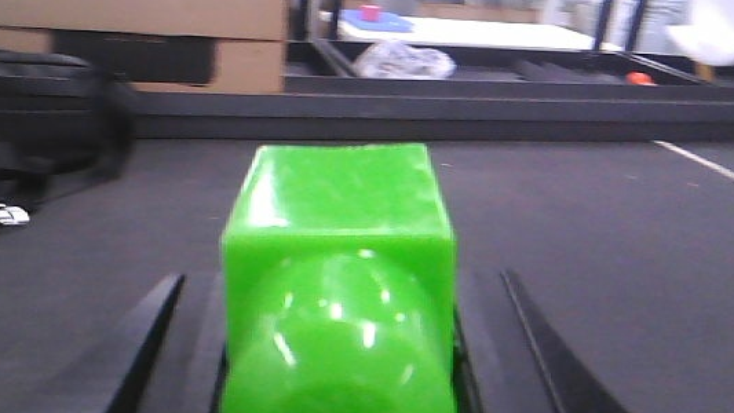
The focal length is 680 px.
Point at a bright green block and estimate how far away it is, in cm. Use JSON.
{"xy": [340, 242], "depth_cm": 9.3}
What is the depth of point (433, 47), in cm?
210.4
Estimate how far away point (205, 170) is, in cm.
92.9
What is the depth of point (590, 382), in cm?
9.1
